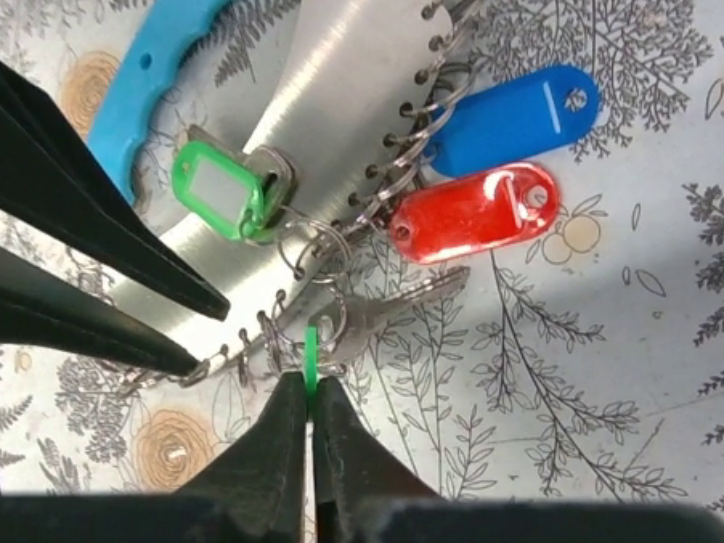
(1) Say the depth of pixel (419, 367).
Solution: ~19.5 cm
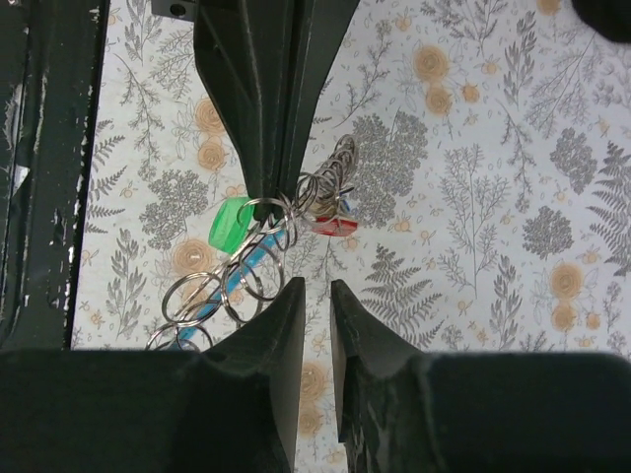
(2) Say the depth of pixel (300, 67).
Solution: ~12.2 cm
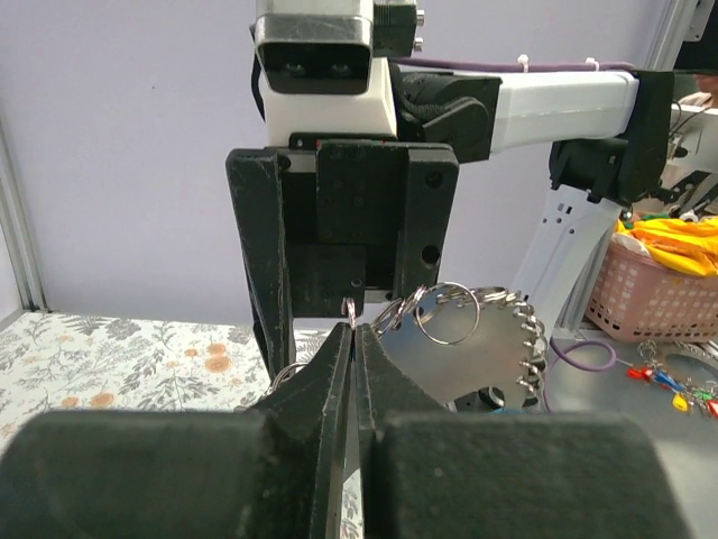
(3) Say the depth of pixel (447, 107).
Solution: ~27.8 cm
